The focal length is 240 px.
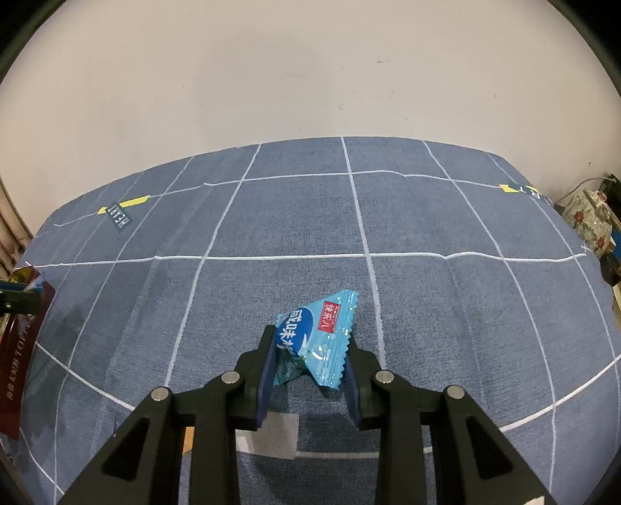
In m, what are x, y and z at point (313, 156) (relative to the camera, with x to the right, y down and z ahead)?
(0.009, -0.144, 0.283)

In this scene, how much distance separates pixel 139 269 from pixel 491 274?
11.79 inches

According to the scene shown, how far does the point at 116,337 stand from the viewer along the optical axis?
0.137 meters

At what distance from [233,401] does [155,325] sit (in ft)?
0.369

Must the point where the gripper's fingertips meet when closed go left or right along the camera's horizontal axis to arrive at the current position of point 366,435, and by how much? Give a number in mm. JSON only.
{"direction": "right", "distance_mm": 28}

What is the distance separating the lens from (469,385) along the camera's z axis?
0.097m

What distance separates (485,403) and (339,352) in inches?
3.68

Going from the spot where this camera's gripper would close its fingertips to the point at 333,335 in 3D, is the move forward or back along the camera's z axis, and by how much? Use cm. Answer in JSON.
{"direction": "back", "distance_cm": 3.3}

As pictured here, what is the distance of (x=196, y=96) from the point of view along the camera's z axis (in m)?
0.275

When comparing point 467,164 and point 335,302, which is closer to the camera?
point 335,302

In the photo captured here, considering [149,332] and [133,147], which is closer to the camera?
[149,332]

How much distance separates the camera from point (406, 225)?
184mm

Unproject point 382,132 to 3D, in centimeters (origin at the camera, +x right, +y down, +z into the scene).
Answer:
(11.6, -20.9, 30.9)

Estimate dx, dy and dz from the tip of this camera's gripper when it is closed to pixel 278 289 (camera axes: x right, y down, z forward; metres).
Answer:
(-0.019, -0.023, 0.026)

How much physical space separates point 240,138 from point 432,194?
297 mm

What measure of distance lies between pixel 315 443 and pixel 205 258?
0.506 feet

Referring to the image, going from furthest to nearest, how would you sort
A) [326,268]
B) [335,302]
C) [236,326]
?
[326,268], [236,326], [335,302]

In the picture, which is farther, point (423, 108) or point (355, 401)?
point (423, 108)

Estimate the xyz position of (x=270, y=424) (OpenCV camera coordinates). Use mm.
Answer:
(-18, 77, 100)

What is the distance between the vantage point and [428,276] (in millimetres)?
148

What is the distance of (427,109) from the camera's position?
10.50 inches

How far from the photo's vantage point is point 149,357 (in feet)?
0.417

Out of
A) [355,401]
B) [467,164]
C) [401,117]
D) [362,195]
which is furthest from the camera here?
[401,117]

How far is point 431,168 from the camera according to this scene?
247 mm

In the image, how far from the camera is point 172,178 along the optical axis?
310 mm

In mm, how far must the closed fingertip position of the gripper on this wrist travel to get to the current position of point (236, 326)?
45
